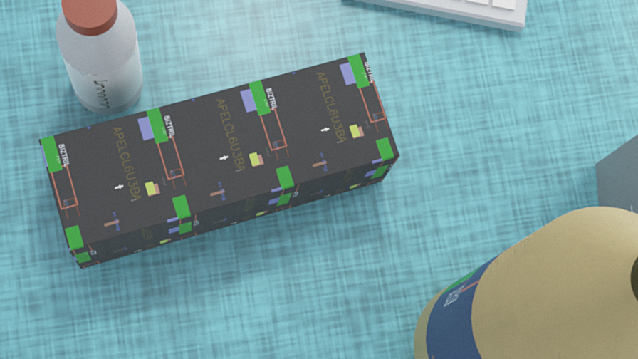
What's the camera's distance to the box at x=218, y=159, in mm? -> 651
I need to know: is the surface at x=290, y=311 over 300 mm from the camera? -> Yes.
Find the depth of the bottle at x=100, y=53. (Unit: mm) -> 621
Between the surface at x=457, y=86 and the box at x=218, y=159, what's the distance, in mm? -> 195
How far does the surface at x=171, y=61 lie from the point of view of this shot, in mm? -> 735
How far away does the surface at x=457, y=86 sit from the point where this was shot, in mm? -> 754
